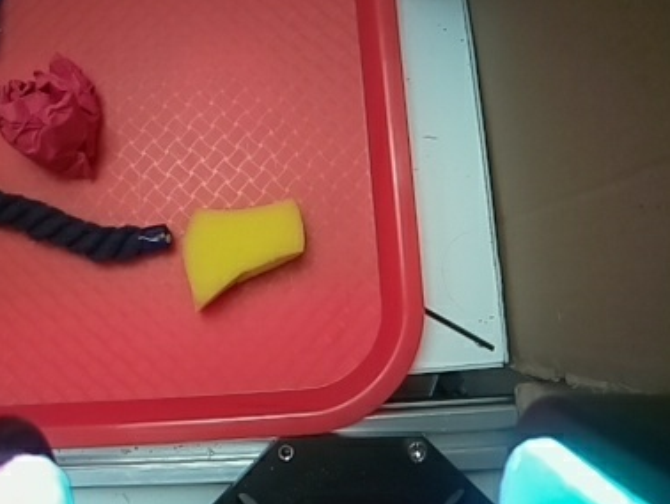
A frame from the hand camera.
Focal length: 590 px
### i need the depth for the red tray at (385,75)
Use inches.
About 11.5 in.

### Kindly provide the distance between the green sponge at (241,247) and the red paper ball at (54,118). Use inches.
About 4.0 in apart.

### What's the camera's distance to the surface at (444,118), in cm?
It's roughly 31.4 cm from the lens.

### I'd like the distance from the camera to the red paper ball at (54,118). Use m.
Estimated at 0.246 m.

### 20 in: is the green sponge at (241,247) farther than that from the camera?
no

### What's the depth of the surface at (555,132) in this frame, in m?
Somewhere near 0.245 m.

